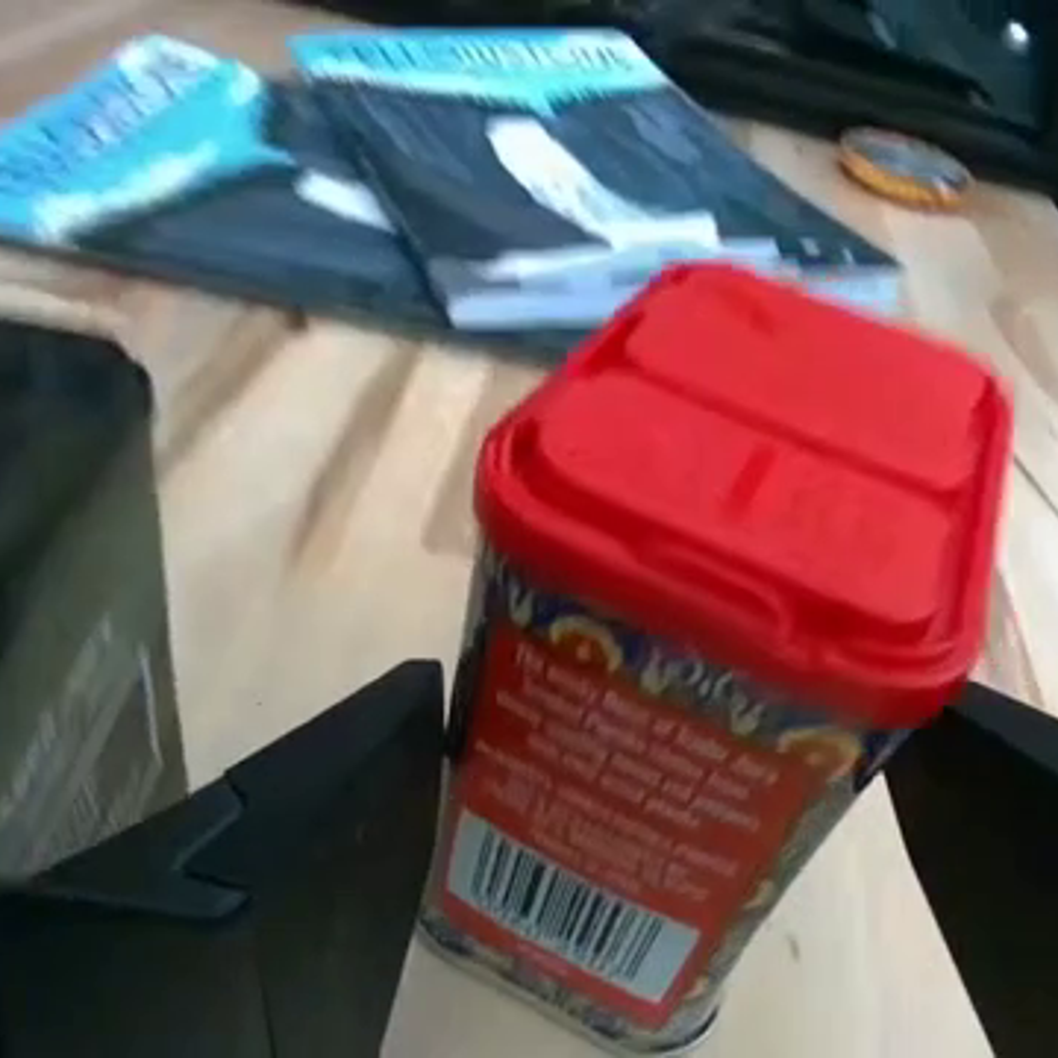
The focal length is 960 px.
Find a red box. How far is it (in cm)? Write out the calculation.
Position in the image: (715, 630)
Opposite edges: (475, 581), (902, 740)
Apparent size = sqrt((902 - 475)**2 + (740 - 581)**2) = 456 px
Physical size ~ 3.8 cm
Distance = focal length * physical size / apparent size = 960 * 3.8 / 456 = 8.0 cm
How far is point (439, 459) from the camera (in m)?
0.225
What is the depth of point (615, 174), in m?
0.331
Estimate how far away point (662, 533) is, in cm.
7.4
